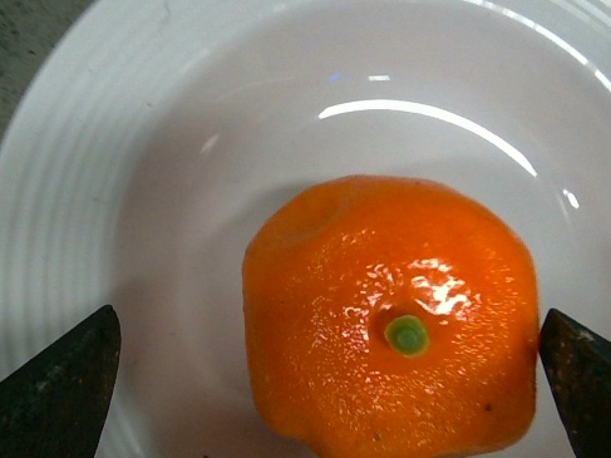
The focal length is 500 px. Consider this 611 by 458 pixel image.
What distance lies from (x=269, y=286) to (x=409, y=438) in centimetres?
4.0

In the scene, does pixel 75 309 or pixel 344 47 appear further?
pixel 344 47

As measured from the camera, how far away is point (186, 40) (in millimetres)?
139

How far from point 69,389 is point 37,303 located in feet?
0.16

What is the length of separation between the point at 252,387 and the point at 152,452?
0.04 m

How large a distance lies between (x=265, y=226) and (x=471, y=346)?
0.05 m

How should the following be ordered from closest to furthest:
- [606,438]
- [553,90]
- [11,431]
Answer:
[11,431]
[606,438]
[553,90]

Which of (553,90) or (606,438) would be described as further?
(553,90)

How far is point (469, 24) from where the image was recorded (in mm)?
157

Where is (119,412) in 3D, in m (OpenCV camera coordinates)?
(-0.046, 0.045, 0.121)

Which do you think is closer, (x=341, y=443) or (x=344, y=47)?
(x=341, y=443)

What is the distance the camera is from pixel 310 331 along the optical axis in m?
0.10

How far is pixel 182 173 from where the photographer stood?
0.15m

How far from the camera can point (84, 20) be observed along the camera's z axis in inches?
5.16

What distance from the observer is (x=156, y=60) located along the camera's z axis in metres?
0.14

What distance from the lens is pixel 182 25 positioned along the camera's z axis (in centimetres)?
13.9

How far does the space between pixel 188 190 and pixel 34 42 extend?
0.260ft

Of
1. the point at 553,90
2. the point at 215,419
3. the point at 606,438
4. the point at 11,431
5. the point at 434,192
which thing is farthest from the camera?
the point at 553,90

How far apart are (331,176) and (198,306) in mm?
59

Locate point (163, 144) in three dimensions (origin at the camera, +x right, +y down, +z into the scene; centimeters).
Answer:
(-4.0, -2.4, 14.0)

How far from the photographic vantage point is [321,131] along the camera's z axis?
0.16 meters

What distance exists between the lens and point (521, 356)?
0.10 m

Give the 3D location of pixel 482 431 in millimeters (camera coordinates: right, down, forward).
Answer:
(34, 38, 96)
